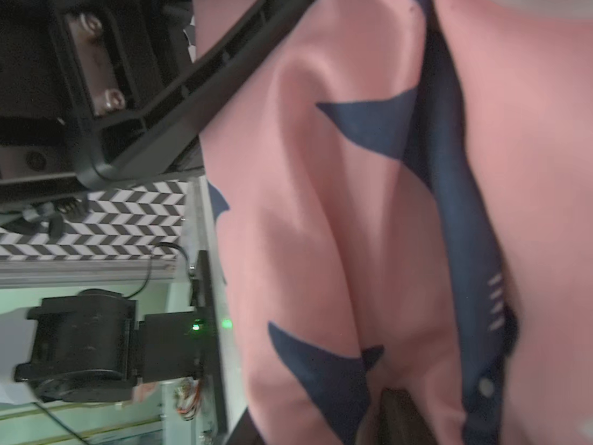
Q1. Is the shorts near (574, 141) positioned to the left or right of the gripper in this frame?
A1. right

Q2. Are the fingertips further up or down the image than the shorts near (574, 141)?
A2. down

